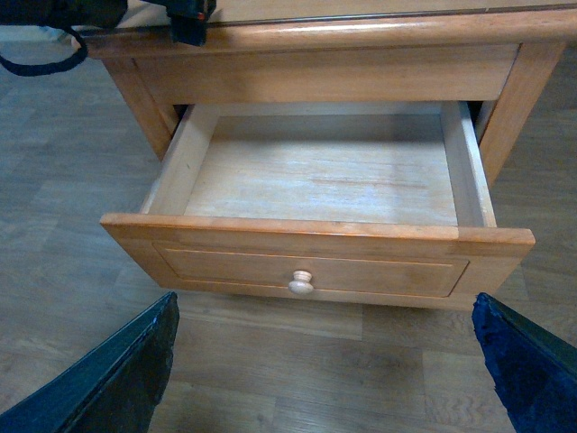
I wonder which is closer to the gripper fingertips, the round knob or the drawer seen at (361,198).
round knob
Relative to the gripper's current aim, how far over and up or down is the wooden leg seen at (535,60) (millimetres)? Digits only. Use signs: + is right and up.
(+212, +34)
What depth does the camera see the wooden leg seen at (535,60) at (millimetres)? Digits only.
318
